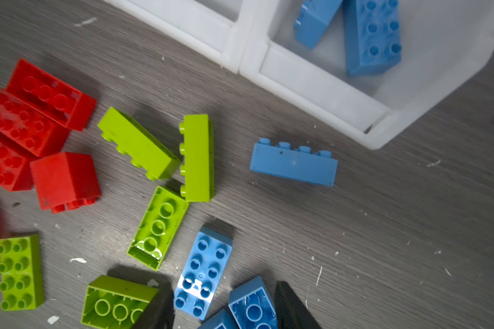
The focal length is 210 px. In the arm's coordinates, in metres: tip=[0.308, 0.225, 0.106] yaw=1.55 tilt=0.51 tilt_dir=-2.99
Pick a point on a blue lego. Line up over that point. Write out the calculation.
Blue lego: at (211, 250)
Spot straight below the gripper: (233, 239)
Gap right in the picture ≈ -0.018 m
Gap up in the picture ≈ -0.005 m
Picture right, in the arm's axes = (cos(yaw), sin(yaw)) = (cos(1.55), sin(1.55)) = (0.021, 1.000)
Picture up, in the arm's axes = (-sin(yaw), cos(yaw)) = (-1.000, 0.021)
Move = gap right × picture right + gap up × picture up = -0.018 × (0.021, 1.000) + (-0.005) × (-1.000, 0.021) = (0.005, -0.018) m
New position = tip + move = (0.308, 0.225) + (0.005, -0.018) = (0.313, 0.207) m
Length of the move = √(0.005² + (-0.018)²) = 0.019 m
Lined up before moving (within 0.02 m)? 0.019 < 0.02, so yes
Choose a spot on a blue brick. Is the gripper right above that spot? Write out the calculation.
Blue brick: at (298, 164)
Spot straight below the gripper: (233, 239)
Gap right in the picture ≈ 0.051 m
Gap up in the picture ≈ 0.059 m
Picture right, in the arm's axes = (cos(yaw), sin(yaw)) = (cos(1.55), sin(1.55)) = (0.021, 1.000)
Picture up, in the arm's axes = (-sin(yaw), cos(yaw)) = (-1.000, 0.021)
Move = gap right × picture right + gap up × picture up = 0.051 × (0.021, 1.000) + 0.059 × (-1.000, 0.021) = (-0.058, 0.052) m
New position = tip + move = (0.308, 0.225) + (-0.058, 0.052) = (0.250, 0.277) m
Length of the move = √((-0.058)² + 0.052²) = 0.078 m
Lined up (within 0.02 m)? 0.078 ≥ 0.02, so no
